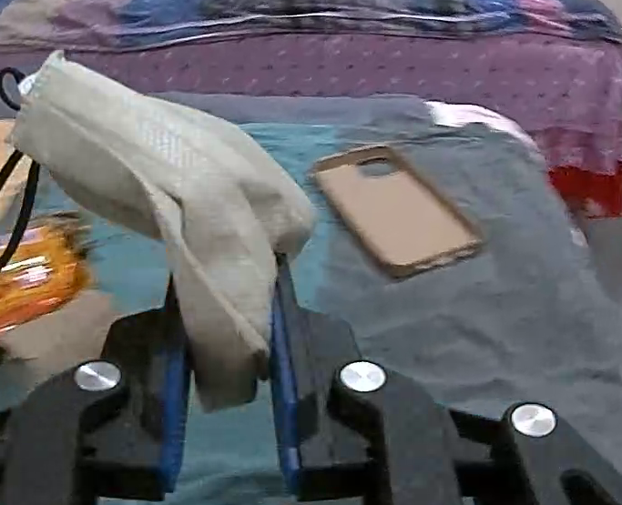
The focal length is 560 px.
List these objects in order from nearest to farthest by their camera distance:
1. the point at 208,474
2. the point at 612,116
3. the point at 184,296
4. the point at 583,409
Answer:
the point at 184,296
the point at 208,474
the point at 583,409
the point at 612,116

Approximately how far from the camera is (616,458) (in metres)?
0.223

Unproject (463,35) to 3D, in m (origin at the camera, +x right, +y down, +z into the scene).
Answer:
(0.271, -0.356, 0.885)

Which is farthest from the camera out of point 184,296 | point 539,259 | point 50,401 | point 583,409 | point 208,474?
point 539,259

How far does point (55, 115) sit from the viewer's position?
3.74 inches

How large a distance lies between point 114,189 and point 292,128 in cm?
39.8

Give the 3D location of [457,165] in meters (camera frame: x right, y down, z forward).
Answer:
(0.117, -0.065, 0.433)

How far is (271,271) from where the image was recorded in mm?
105

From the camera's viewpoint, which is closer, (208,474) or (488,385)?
(208,474)

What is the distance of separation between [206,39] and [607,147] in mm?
770

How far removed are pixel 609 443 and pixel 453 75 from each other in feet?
2.615

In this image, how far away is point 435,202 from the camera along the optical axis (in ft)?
1.301

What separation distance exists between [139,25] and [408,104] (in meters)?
0.634

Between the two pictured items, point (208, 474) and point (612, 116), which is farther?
point (612, 116)

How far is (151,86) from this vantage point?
3.142ft

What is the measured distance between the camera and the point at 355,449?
0.074 m

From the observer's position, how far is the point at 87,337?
0.242 meters

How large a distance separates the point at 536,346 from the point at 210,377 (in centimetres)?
23.8

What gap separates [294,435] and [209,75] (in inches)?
37.22

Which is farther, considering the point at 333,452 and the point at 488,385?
the point at 488,385

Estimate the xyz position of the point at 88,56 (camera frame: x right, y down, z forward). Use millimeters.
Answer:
(-407, -352, 928)

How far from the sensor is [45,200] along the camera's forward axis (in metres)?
0.407

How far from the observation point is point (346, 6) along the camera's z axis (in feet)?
3.022
